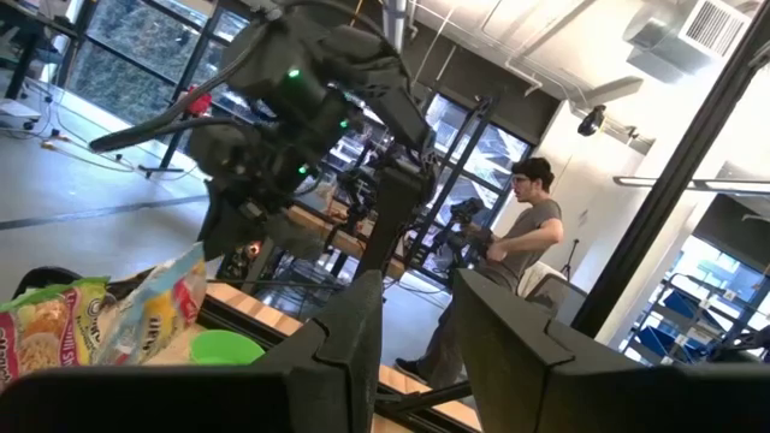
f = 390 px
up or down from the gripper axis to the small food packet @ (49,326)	down
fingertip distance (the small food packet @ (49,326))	0.437 m
